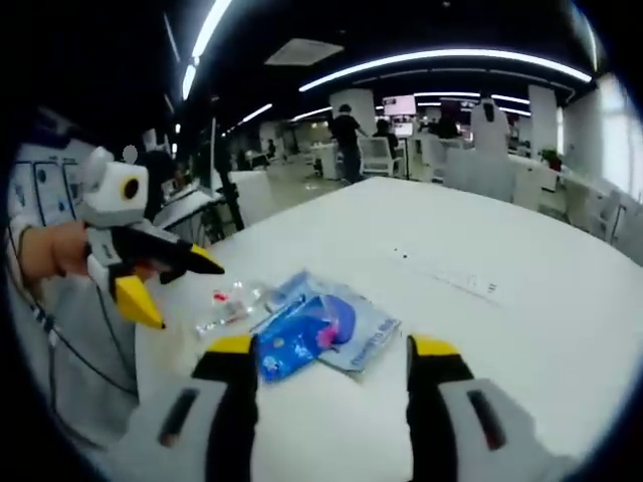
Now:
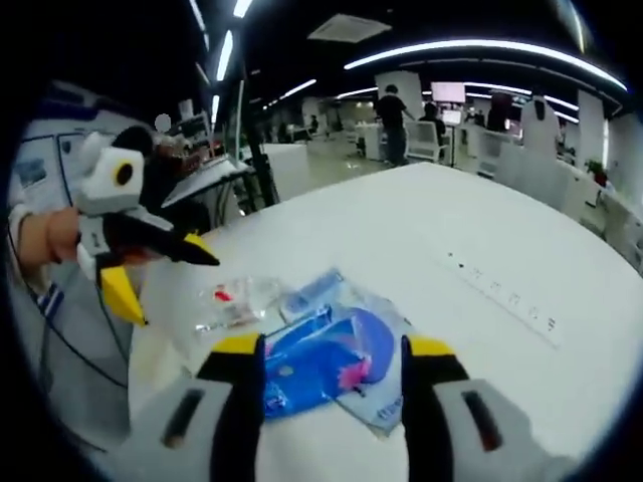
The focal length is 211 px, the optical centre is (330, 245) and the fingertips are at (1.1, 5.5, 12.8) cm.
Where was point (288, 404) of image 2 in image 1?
[282, 367]
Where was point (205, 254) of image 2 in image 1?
[210, 263]
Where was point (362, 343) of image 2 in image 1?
[331, 313]
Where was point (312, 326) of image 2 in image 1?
[293, 309]
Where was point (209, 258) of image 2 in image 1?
[213, 267]
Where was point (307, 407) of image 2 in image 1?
[297, 367]
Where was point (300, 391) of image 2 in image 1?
[290, 356]
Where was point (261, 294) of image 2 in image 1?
[249, 295]
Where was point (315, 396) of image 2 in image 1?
[302, 358]
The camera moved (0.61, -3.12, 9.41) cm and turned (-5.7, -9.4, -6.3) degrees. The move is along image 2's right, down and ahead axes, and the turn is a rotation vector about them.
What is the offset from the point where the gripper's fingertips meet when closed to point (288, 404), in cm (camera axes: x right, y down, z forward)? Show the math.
Match in image 1: (282, 367)
Lens distortion: too large to triangulate
Estimated depth ≈ 16.5 cm
Right of the camera ≈ -4.2 cm
Down from the camera ≈ 16.0 cm
From the fingertips = (right, down, depth) - fingertips = (-4.2, 16.0, 16.5) - (1.1, 5.5, 12.8) = (-5.3, 10.5, 3.7) cm
Between the fingers? no
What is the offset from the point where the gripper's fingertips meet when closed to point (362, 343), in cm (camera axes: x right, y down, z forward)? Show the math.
Match in image 1: (331, 313)
Lens distortion: too large to triangulate
Estimated depth ≈ 19.4 cm
Right of the camera ≈ 3.2 cm
Down from the camera ≈ 9.8 cm
From the fingertips = (right, down, depth) - fingertips = (3.2, 9.8, 19.4) - (1.1, 5.5, 12.8) = (2.1, 4.3, 6.6) cm
Between the fingers? no
